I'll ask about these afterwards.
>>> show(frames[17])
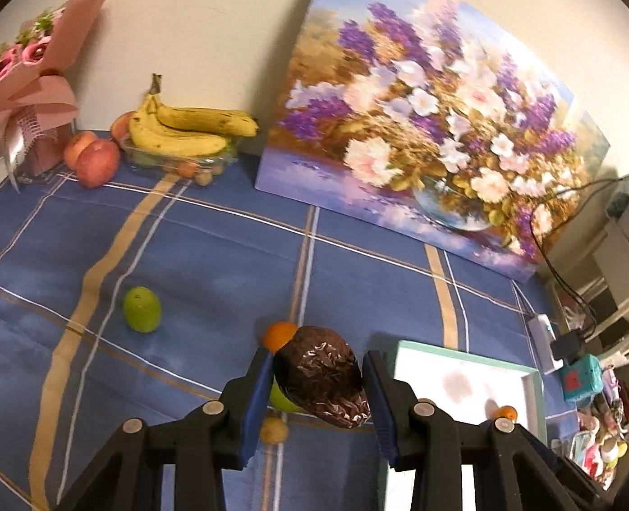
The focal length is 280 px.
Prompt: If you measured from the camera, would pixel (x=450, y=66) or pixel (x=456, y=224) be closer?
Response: It looks like pixel (x=450, y=66) is nearer.

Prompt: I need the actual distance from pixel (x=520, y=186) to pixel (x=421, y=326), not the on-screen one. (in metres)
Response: It comes to 0.31 m.

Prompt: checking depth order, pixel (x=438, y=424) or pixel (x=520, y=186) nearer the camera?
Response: Pixel (x=438, y=424) is closest.

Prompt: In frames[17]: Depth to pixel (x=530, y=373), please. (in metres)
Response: Its depth is about 0.31 m.

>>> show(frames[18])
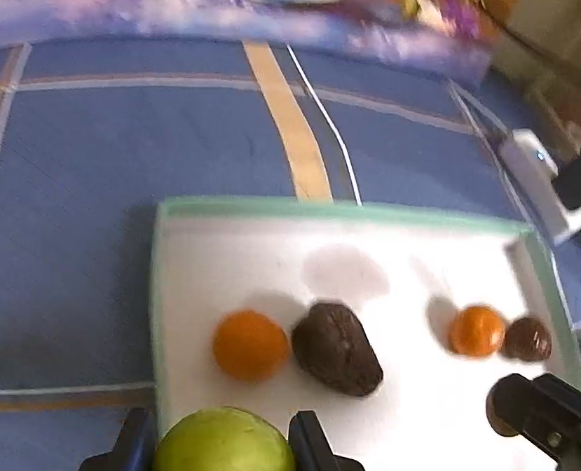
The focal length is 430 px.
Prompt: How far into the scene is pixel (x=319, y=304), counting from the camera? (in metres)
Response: About 0.21 m from the camera.

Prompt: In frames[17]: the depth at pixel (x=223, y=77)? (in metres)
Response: That's 0.36 m.

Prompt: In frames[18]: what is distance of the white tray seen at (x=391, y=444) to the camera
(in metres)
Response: The camera is 0.21 m from the white tray seen at (x=391, y=444).

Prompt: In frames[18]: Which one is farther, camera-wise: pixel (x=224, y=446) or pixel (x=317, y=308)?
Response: Pixel (x=317, y=308).

